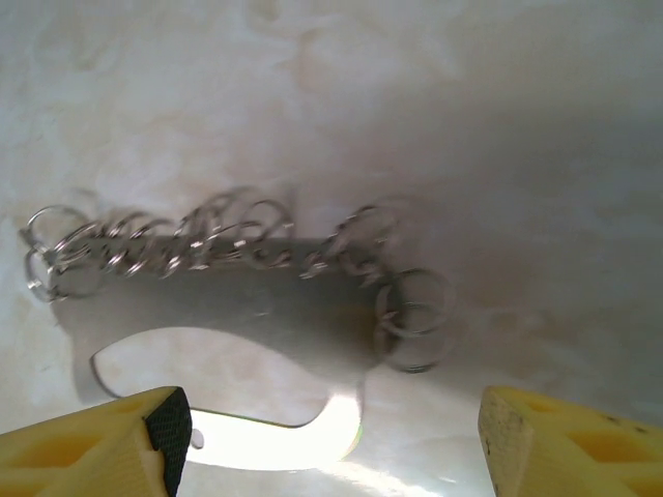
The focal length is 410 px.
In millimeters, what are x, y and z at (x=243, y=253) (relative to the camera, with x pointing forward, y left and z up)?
(149, 32, 0)

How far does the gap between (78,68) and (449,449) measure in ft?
0.689

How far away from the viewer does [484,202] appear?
4.94 inches

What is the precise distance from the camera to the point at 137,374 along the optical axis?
0.161m

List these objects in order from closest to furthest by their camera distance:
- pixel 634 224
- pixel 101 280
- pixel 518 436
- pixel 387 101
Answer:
pixel 518 436 → pixel 634 224 → pixel 387 101 → pixel 101 280

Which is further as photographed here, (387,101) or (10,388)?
(10,388)

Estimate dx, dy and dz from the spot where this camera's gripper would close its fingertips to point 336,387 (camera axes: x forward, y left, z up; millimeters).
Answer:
(44, -1, -10)

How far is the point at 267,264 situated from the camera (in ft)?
0.479

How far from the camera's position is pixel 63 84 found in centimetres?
17.8

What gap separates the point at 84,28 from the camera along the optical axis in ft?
0.574

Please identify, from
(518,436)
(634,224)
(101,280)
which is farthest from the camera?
(101,280)

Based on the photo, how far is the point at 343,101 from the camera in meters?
0.140

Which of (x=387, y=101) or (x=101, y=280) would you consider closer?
(x=387, y=101)

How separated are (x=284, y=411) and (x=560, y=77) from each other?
0.139 meters

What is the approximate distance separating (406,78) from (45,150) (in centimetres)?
16.0

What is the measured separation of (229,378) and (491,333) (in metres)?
0.092

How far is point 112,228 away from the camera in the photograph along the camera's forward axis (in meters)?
0.167

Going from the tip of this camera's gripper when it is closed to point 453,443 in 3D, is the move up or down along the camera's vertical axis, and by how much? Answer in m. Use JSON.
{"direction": "down", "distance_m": 0.024}

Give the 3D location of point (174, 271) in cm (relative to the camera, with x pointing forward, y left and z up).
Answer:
(15.7, 6.1, -0.7)

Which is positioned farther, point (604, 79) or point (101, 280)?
point (101, 280)

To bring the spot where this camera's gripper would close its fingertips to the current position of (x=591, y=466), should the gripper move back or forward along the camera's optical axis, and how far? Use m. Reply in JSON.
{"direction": "back", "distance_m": 0.035}

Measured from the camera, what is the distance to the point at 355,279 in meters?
0.136

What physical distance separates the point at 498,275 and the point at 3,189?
0.216 meters

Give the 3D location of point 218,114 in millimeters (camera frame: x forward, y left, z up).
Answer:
(154, 43, 53)

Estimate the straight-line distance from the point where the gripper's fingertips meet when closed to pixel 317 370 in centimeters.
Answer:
4.7

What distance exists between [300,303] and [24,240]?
0.447ft

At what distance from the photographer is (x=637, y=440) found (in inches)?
2.60
